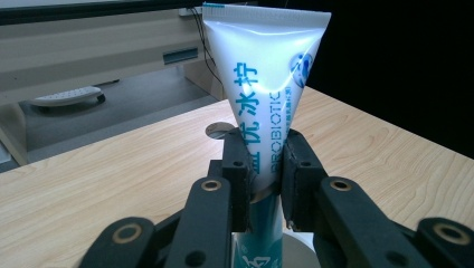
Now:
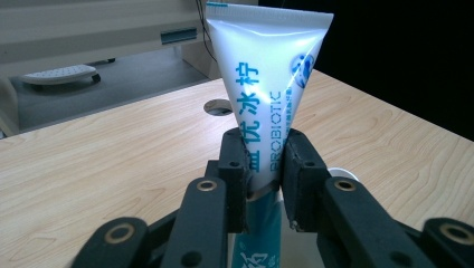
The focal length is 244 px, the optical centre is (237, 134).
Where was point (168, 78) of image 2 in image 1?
[171, 96]
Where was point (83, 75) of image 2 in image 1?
[88, 96]
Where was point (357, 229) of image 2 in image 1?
on the gripper
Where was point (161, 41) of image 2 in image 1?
[164, 62]
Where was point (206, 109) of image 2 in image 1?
[207, 133]
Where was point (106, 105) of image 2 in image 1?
[111, 125]
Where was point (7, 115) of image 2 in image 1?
[15, 138]
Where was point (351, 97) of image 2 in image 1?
[348, 116]
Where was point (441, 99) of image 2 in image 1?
[438, 112]
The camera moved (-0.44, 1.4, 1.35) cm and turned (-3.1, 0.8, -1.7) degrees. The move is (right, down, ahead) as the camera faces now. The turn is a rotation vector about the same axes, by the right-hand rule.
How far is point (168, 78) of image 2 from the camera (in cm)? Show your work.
Same point in image 1: (171, 96)
Lens distortion: small
With the camera's turn undone = (171, 96) rotated by (3.1, -0.8, 1.7) degrees = (168, 80)
Disparity in y = 80 - 78 = 2 px, too small to triangulate
Estimated depth ≈ 172.9 cm
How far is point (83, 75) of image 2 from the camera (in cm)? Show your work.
Same point in image 1: (88, 96)
Lens distortion: small
With the camera's turn undone = (88, 96) rotated by (3.1, -0.8, 1.7) degrees = (83, 77)
Disparity in y = 77 - 75 = 2 px, too small to triangulate
Estimated depth ≈ 155.8 cm
